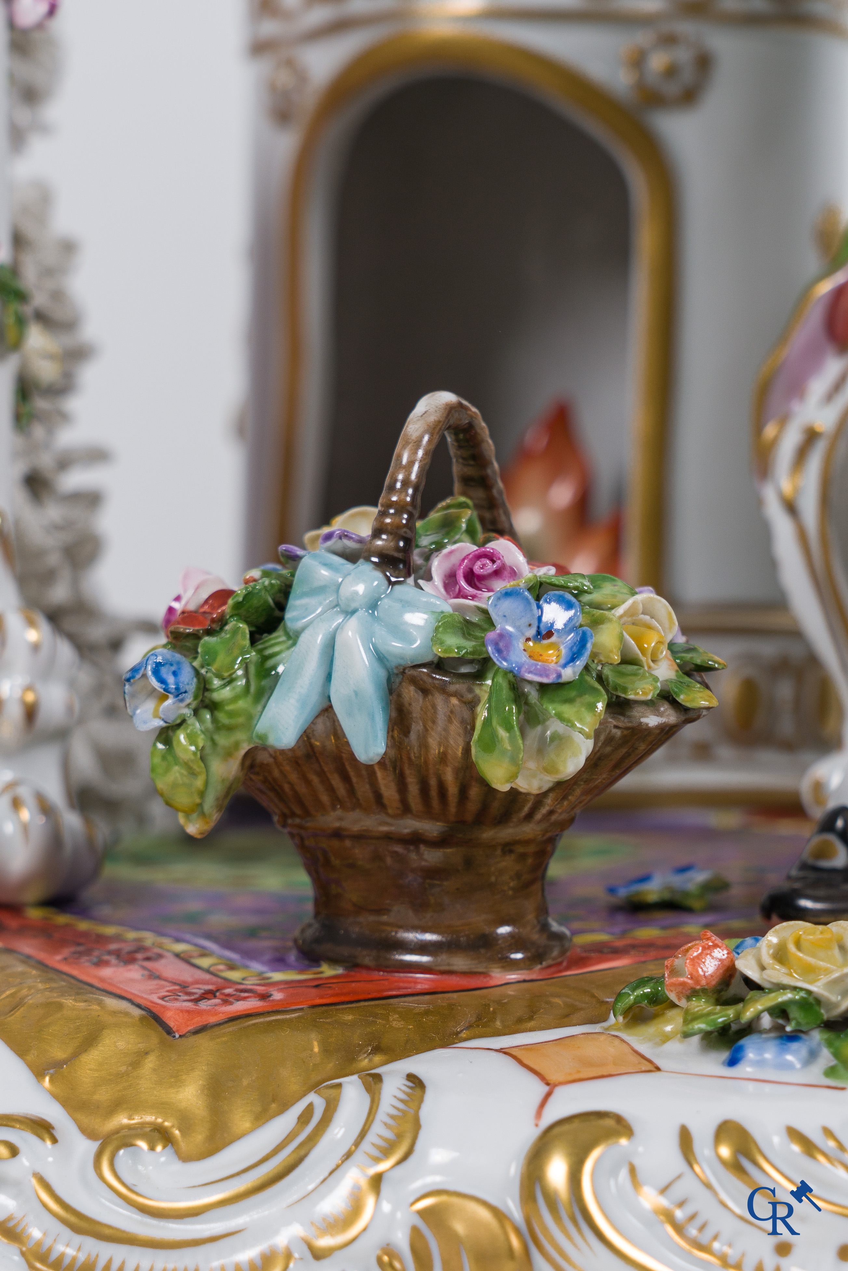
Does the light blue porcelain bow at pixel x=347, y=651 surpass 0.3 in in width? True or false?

true

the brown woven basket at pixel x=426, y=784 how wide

around 2.2 in

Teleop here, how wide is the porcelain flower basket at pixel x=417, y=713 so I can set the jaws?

around 2.1 in

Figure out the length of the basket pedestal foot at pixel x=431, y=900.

around 1.0 in

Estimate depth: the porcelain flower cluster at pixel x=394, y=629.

around 7.9 in

